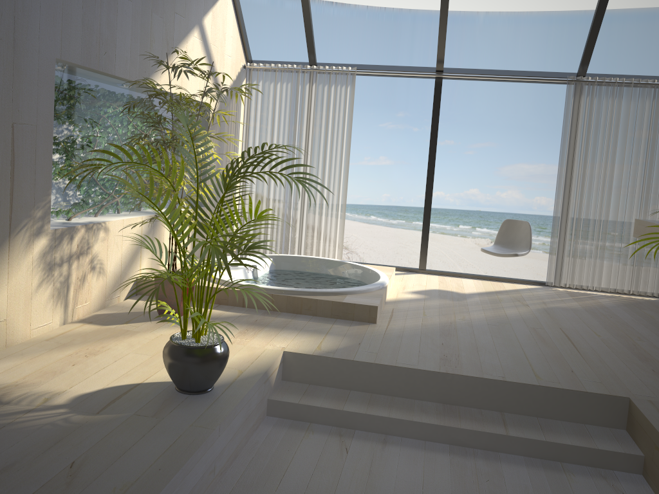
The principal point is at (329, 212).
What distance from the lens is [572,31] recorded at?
1485 cm

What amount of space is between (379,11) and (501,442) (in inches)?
576

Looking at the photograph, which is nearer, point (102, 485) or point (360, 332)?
point (102, 485)

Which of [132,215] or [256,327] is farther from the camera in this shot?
[132,215]

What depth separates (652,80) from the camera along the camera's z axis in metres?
5.40

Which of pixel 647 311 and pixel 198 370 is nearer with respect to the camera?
pixel 198 370

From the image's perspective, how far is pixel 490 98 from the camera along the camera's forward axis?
15.6 metres

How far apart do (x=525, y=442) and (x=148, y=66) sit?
346 centimetres

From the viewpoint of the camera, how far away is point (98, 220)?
381 centimetres

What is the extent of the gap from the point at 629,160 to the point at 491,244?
416 inches

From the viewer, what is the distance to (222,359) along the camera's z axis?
2.56 meters

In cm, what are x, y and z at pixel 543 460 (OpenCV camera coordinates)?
(103, 119, 274)

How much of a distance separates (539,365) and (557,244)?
2661mm

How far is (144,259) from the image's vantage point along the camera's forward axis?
4367mm

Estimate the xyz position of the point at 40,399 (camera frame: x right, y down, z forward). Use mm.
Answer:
(-1222, 787, 2407)

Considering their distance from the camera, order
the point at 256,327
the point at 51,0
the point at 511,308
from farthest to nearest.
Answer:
the point at 511,308 > the point at 256,327 > the point at 51,0

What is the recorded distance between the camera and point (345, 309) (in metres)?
3.99

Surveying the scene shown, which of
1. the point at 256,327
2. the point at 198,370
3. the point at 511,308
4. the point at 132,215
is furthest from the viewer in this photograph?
the point at 511,308

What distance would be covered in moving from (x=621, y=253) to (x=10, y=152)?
529 centimetres

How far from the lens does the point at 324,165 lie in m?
6.04

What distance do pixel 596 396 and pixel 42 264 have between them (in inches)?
121

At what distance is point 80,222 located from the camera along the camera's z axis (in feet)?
11.9

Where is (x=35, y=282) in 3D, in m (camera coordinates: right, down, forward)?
(-1.64, 0.39, 3.18)
